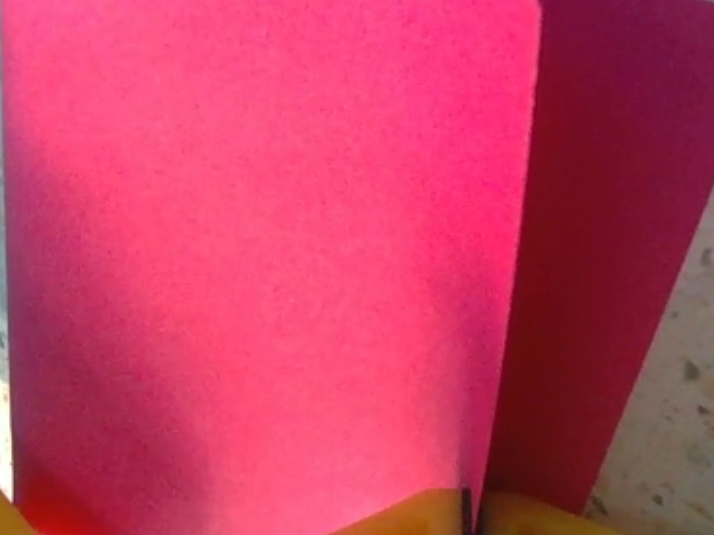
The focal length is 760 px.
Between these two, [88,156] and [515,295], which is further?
[88,156]

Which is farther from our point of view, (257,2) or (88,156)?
(88,156)

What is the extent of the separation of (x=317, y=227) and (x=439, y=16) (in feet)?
0.100

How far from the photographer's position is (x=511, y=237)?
0.078 metres

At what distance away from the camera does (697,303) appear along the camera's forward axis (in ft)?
0.228

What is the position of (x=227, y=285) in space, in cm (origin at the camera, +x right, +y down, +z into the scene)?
(-1.7, 0.2, 10.7)

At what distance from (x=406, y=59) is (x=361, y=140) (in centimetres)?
1.1

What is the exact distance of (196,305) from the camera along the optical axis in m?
0.112

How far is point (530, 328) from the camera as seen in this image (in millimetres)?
80

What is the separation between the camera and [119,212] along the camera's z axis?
4.58 inches

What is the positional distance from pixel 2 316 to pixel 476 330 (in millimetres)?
120

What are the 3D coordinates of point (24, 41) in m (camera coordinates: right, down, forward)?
(-0.049, -0.033, 0.118)

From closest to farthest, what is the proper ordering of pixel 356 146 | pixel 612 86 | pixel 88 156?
pixel 612 86 → pixel 356 146 → pixel 88 156

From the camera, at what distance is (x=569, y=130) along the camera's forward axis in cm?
7.2

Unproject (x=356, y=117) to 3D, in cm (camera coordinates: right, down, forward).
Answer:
(0.0, -1.7, 8.7)

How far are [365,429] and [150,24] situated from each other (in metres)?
0.059

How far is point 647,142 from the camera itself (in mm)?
68

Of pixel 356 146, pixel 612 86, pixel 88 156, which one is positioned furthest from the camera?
pixel 88 156

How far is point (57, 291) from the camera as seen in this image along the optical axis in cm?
13.1

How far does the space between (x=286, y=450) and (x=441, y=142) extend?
0.172ft

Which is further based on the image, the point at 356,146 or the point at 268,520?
the point at 268,520

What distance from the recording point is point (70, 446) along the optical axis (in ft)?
0.469
